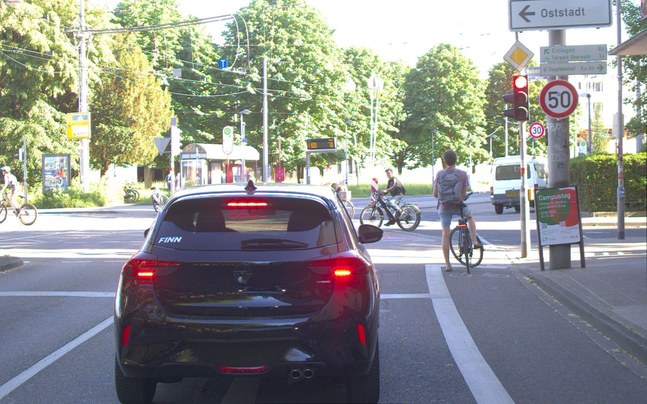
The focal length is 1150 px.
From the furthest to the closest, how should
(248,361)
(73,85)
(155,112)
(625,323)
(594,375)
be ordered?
(155,112) → (73,85) → (625,323) → (594,375) → (248,361)

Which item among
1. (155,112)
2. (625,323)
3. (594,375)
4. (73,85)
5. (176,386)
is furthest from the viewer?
(155,112)

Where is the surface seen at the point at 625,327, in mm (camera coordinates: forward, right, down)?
(10662, 2808, 1191)

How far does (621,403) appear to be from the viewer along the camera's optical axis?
7.75 metres

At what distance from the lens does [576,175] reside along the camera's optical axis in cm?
3814

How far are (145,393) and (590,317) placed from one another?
636 centimetres

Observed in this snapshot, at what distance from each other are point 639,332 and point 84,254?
44.0 ft

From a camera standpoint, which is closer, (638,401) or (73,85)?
(638,401)

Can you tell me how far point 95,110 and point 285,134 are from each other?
22228 millimetres

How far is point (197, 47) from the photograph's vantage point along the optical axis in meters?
75.3

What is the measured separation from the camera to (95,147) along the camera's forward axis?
2195 inches

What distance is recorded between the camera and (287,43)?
7354 cm

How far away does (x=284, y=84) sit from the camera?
75668mm

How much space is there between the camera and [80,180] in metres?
56.2

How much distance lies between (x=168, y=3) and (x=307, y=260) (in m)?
70.8

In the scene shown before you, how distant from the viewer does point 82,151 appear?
60773 mm

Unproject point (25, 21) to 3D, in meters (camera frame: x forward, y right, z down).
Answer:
(57.97, -14.84, -8.83)

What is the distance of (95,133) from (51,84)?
5.10 m

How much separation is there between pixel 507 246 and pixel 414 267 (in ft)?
18.3

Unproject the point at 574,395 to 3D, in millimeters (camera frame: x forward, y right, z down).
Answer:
(8082, 1772, 1372)

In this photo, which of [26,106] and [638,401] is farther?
[26,106]

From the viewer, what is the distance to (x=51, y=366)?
29.9 feet

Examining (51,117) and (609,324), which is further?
(51,117)
